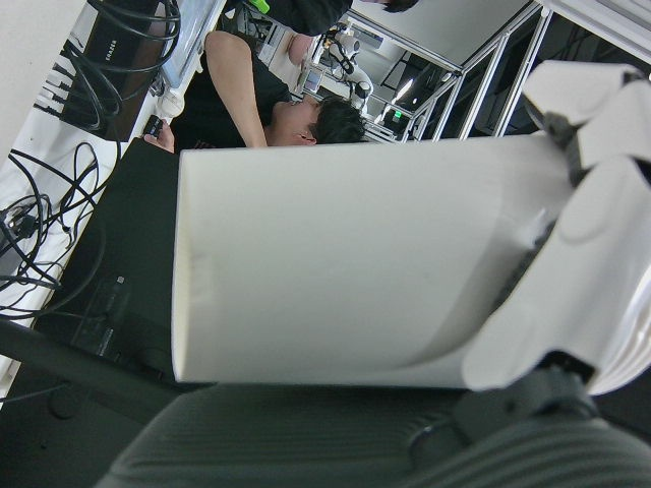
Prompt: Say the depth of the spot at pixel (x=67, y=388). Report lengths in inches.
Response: 23 in.

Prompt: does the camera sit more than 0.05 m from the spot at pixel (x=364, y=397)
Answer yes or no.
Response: Yes.

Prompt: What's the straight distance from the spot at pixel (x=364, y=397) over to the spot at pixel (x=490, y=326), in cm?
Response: 3 cm.

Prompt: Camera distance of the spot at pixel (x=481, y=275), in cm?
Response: 10 cm.

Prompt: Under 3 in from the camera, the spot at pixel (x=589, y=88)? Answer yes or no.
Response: No.

